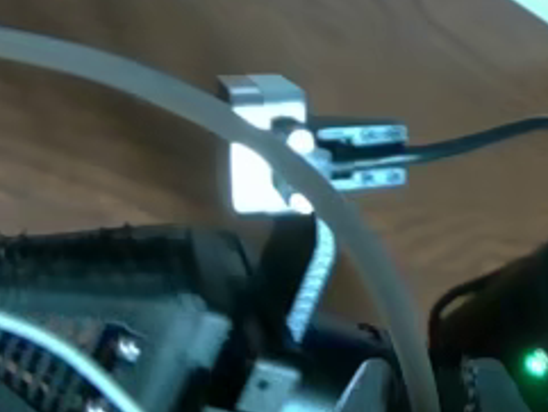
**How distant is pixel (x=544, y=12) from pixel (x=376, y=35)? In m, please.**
Around 0.331 m.

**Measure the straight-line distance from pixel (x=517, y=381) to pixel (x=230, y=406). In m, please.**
Around 0.083 m.

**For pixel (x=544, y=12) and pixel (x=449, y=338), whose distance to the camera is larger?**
Pixel (x=544, y=12).

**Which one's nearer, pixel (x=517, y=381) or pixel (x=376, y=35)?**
Pixel (x=517, y=381).

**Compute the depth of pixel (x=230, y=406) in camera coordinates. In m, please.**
Around 0.224 m.

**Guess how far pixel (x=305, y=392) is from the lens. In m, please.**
Around 0.239 m.

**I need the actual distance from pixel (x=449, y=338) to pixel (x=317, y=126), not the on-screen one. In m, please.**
Around 0.082 m.

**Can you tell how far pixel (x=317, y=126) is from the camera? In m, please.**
Around 0.229 m.

